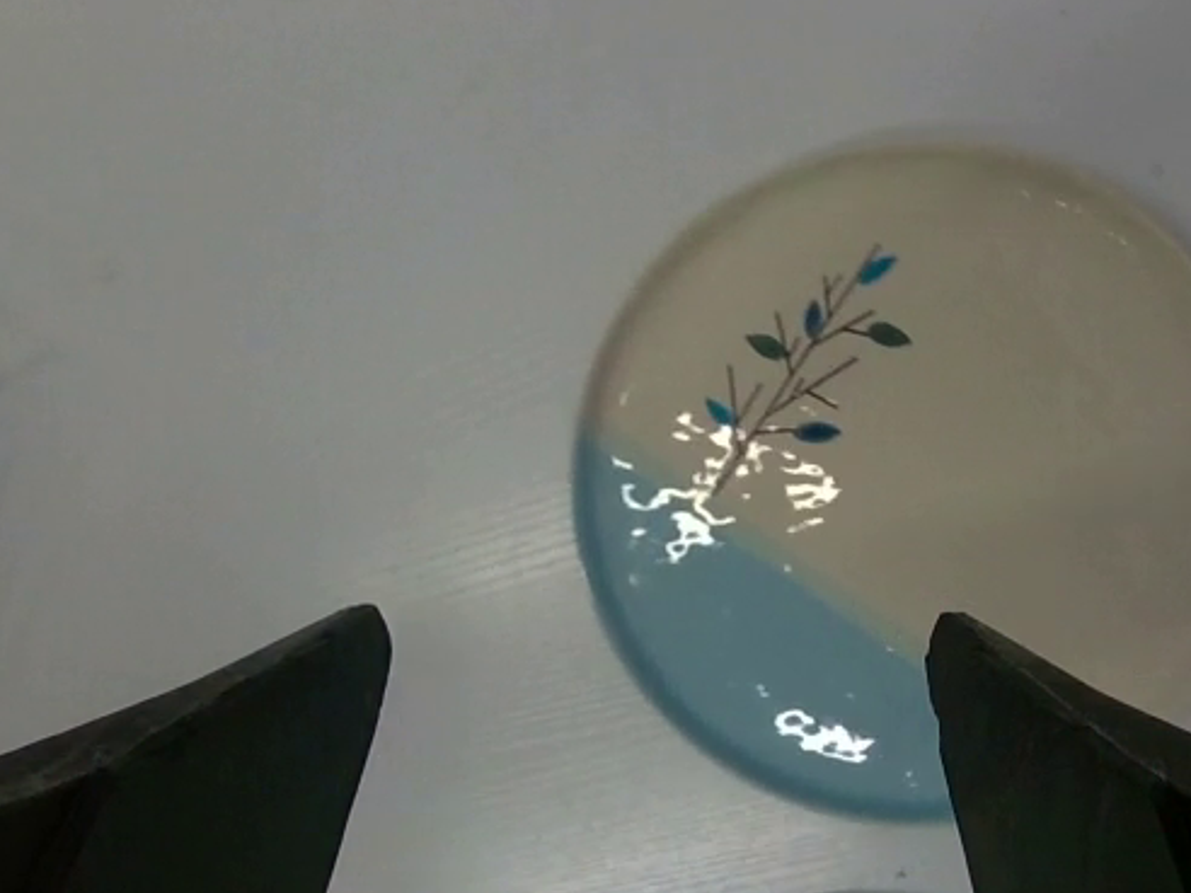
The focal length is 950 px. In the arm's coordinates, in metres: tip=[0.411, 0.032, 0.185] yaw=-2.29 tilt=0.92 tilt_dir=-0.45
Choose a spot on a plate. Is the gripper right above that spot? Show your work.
Plate: at (923, 383)
Spot straight below the gripper: (839, 578)
Offset right in the picture ≈ 0.026 m
Offset up in the picture ≈ 0.060 m
Picture right, in the arm's axes = (cos(yaw), sin(yaw)) = (cos(-2.29), sin(-2.29)) = (-0.659, -0.752)
Picture up, in the arm's axes = (-sin(yaw), cos(yaw)) = (0.752, -0.659)
Move = offset right · picture right + offset up · picture up = 0.026 · (-0.659, -0.752) + 0.060 · (0.752, -0.659) = (0.028, -0.059) m
New position = tip + move = (0.411, 0.032) + (0.028, -0.059) = (0.439, -0.027) m
Distance to move = √(0.028² + (-0.059)²) = 0.065 m
Lined up (within 0.02 m)? 0.065 ≥ 0.02, so no
